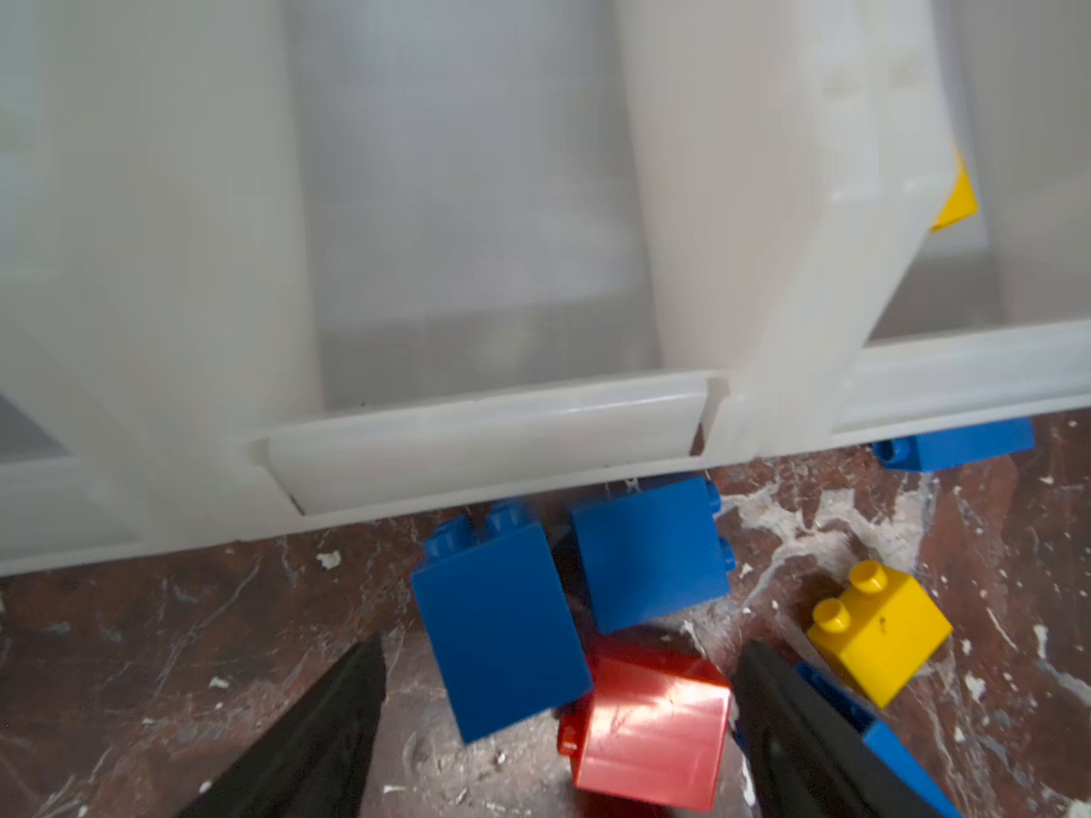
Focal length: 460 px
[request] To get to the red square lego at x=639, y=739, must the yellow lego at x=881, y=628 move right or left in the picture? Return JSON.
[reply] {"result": "left"}
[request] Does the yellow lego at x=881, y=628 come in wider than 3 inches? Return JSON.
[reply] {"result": false}
